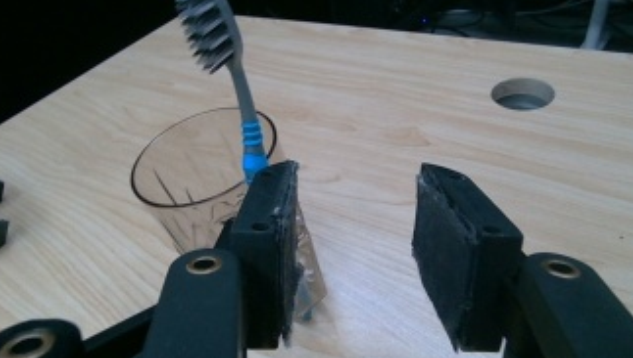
<question>Could you estimate how far the point at x=169, y=49 is from the camera?
1. 92 cm 2. 60 cm</question>
<answer>2</answer>
<question>What's the distance from my viewpoint to the point at x=616, y=61?
1. 37 cm 2. 17 cm 3. 80 cm</question>
<answer>1</answer>
<question>Is the point at x=347, y=296 less than 10 cm out from the lens?
1. No 2. Yes</question>
<answer>1</answer>
